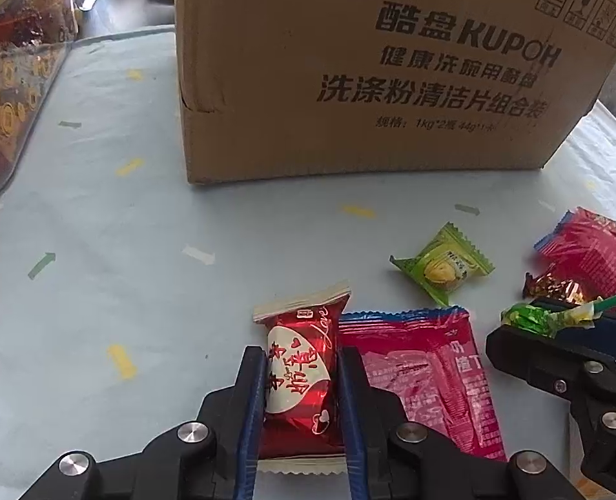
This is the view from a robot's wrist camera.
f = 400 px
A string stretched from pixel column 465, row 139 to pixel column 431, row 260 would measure 78mm.
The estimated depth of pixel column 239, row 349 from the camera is 136mm.
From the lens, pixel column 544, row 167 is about 242mm away.
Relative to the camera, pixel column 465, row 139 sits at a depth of 190mm.
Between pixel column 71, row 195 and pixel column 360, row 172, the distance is 143mm.
